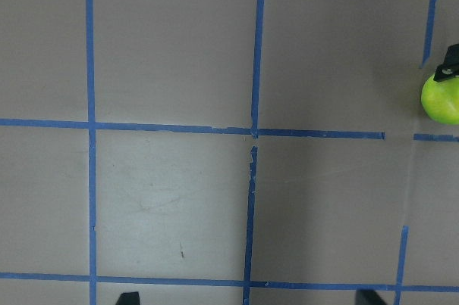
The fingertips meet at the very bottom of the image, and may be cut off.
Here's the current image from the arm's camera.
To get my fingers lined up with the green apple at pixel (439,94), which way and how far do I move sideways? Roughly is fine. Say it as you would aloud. twenty-seven centimetres right
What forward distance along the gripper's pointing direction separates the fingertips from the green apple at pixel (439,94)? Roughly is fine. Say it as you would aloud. thirty-two centimetres
